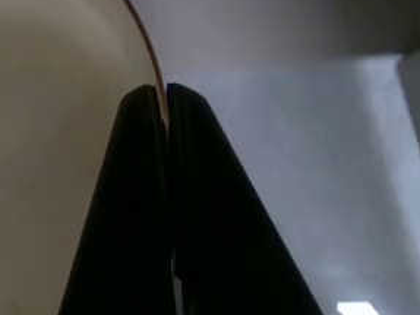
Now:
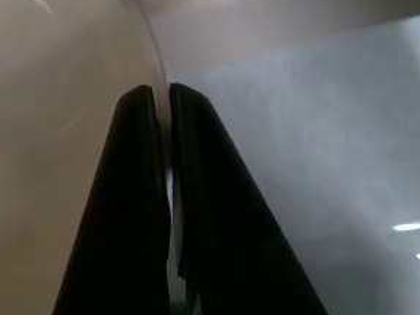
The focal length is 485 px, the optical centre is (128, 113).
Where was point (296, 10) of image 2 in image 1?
[259, 30]
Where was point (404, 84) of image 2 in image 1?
[351, 127]
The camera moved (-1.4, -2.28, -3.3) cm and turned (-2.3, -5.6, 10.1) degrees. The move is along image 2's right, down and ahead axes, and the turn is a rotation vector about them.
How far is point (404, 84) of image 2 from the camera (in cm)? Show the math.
In image 1: (351, 127)
Lens distortion: small
Corrected for the turn = (351, 127) rotated by (2.3, 5.6, -10.1) degrees = (409, 62)
Parallax in y = 62 - 84 = -22 px
Pixels from centre = 62 - 113 = -51 px
Depth = (focal length * move down - pixels from centre * move ahead) / parallax = (485 * (-2.28) - (-51) * (-3.3)) / (-22) = (-1105.8 - 168.3) / (-22) = -1274.1 / (-22) = 57.9 cm
